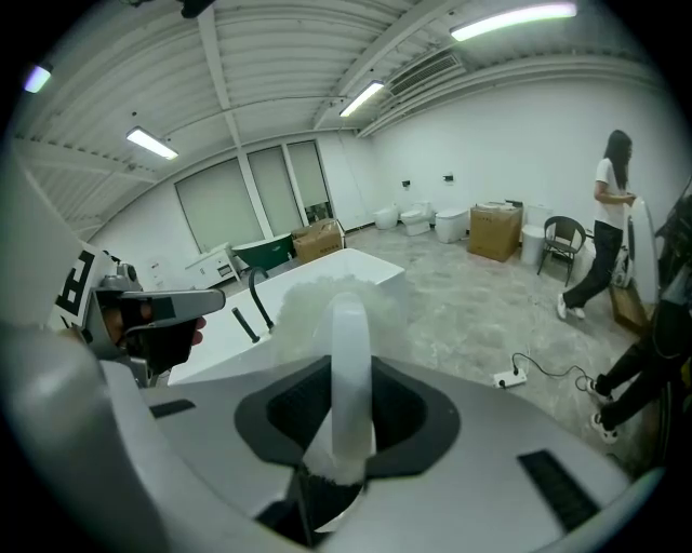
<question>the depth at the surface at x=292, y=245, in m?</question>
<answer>Approximately 3.53 metres</answer>
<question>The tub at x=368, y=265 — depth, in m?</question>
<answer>Approximately 1.22 metres</answer>
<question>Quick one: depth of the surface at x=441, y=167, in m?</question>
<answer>Approximately 2.70 metres</answer>
